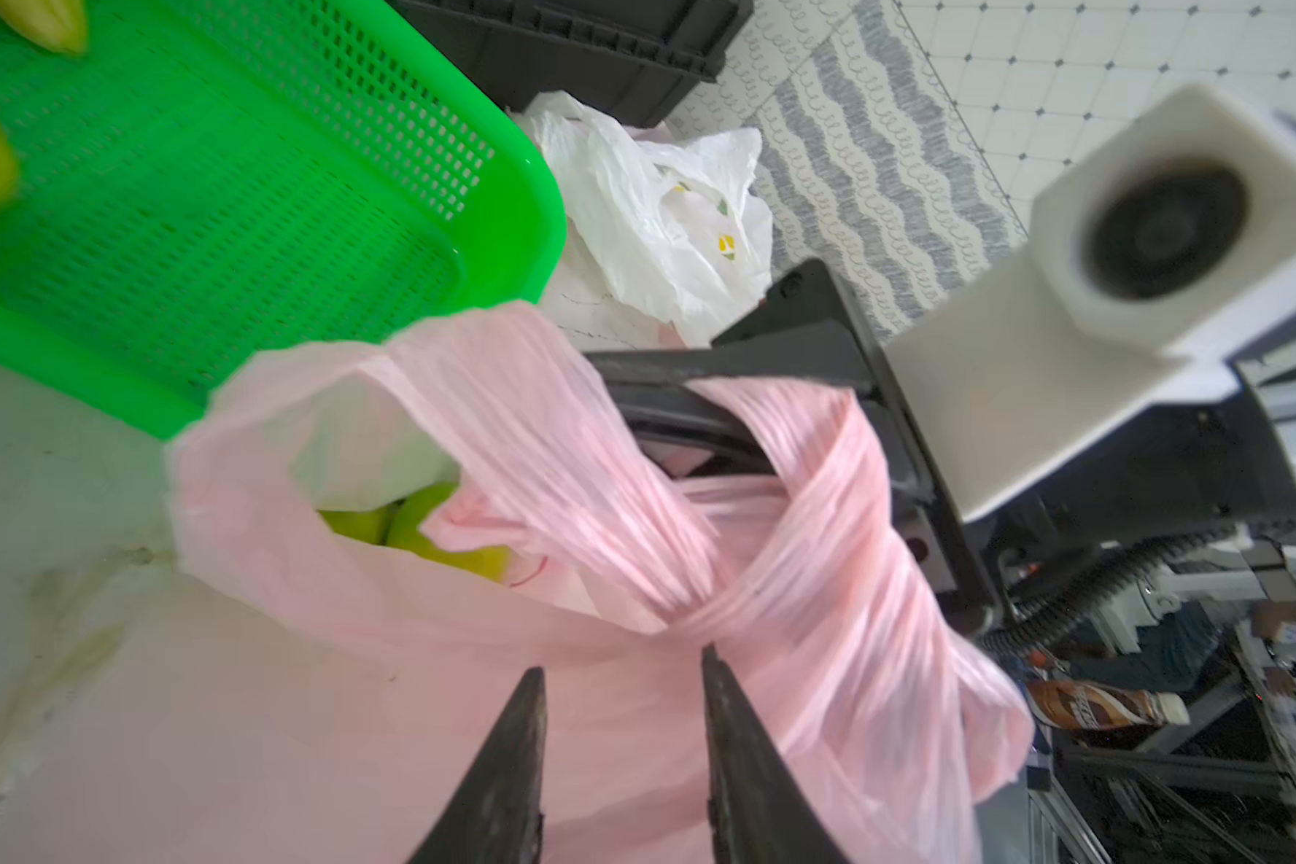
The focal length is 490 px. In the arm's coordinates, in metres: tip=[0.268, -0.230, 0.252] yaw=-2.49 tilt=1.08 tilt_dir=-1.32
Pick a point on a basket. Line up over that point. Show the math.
Basket: pixel (280, 184)
Spot straight below the gripper: (371, 689)
Error right in the image ≈ -0.117 m
Error up in the image ≈ 0.272 m
Image right, in the arm's axes = (cos(yaw), sin(yaw)) = (cos(-2.49), sin(-2.49)) = (-0.795, -0.606)
Image up, in the arm's axes = (-sin(yaw), cos(yaw)) = (0.606, -0.795)
Move = error right * image right + error up * image up = -0.117 * (-0.795, -0.606) + 0.272 * (0.606, -0.795) = (0.258, -0.145) m
New position = tip + move = (0.268, -0.230) + (0.258, -0.145) = (0.526, -0.375) m
Length of the move = sqrt(0.258^2 + (-0.145)^2) = 0.296 m
Lined up before moving (within 0.02 m)? 0.296 >= 0.02, so no
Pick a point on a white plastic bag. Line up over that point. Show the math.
White plastic bag: pixel (669, 218)
Spot straight below the gripper: (371, 689)
Error right in the image ≈ 0.149 m
Error up in the image ≈ 0.345 m
Image right, in the arm's axes = (cos(yaw), sin(yaw)) = (cos(-2.49), sin(-2.49)) = (-0.795, -0.606)
Image up, in the arm's axes = (-sin(yaw), cos(yaw)) = (0.606, -0.795)
Move = error right * image right + error up * image up = 0.149 * (-0.795, -0.606) + 0.345 * (0.606, -0.795) = (0.091, -0.365) m
New position = tip + move = (0.268, -0.230) + (0.091, -0.365) = (0.359, -0.595) m
Length of the move = sqrt(0.091^2 + (-0.365)^2) = 0.376 m
Lined up before moving (within 0.02 m)? 0.376 >= 0.02, so no
